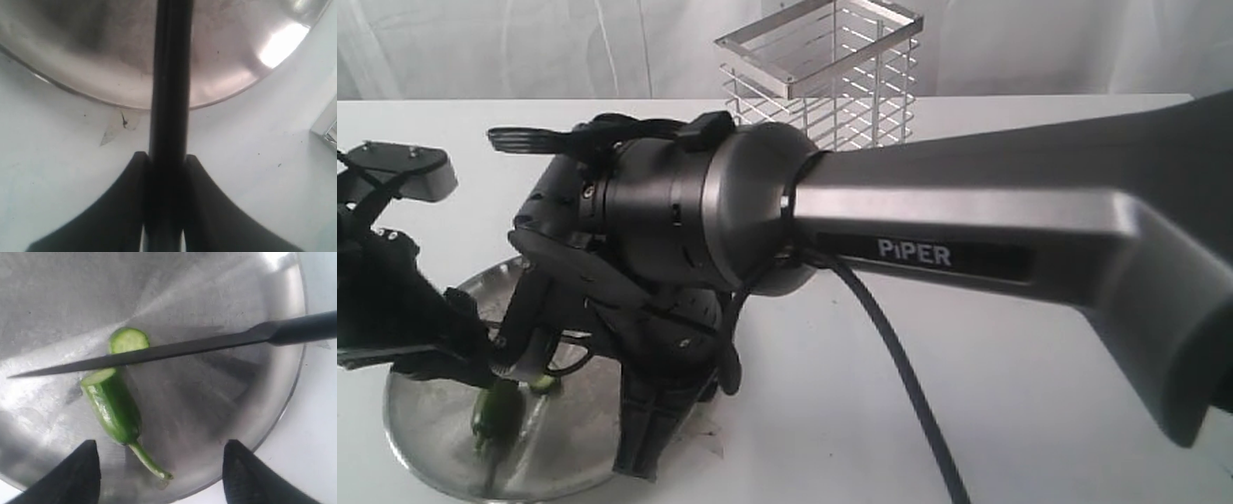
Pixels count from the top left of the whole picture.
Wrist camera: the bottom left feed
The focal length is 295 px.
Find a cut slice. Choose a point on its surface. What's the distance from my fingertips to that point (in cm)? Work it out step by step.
Where the fingertips would meet: at (162, 461), depth ~ 12.0 cm
Cut slice: at (128, 340), depth ~ 19.8 cm
Forward = object depth - fingertip depth = 19.8 - 12.0 = 7.8 cm
Right of the fingertips ~ -2.2 cm
Down from the fingertips ~ -6.0 cm
Straight-line distance = sqrt(forward**2 + right**2 + down**2) = sqrt(7.8**2 + (-2.2)**2 + (-6.0)**2) = 10.1 cm
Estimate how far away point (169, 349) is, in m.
0.213
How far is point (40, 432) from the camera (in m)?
0.201
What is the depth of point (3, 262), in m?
0.197
